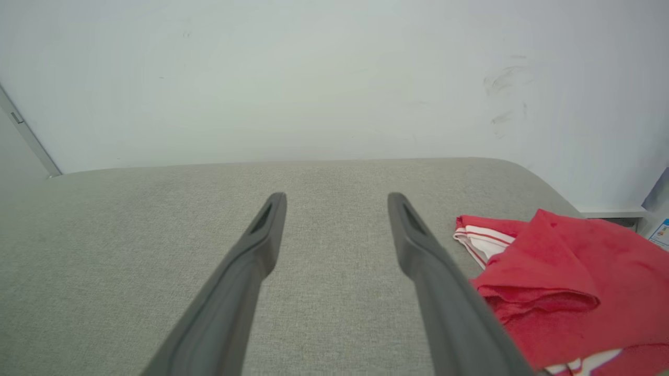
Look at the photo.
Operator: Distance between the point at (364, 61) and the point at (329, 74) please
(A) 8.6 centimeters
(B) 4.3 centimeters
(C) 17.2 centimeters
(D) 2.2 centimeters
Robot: (A) 8.6 centimeters
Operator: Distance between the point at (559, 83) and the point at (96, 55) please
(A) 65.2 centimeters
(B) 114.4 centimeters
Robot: (B) 114.4 centimeters
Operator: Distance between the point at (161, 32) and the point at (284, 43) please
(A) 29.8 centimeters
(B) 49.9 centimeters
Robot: (A) 29.8 centimeters
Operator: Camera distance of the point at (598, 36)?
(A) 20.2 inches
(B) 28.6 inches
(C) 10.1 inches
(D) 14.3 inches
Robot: (A) 20.2 inches
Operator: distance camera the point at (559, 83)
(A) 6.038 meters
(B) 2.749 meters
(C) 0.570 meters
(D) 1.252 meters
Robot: (C) 0.570 meters
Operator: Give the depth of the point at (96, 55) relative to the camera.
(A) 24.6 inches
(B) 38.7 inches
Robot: (A) 24.6 inches
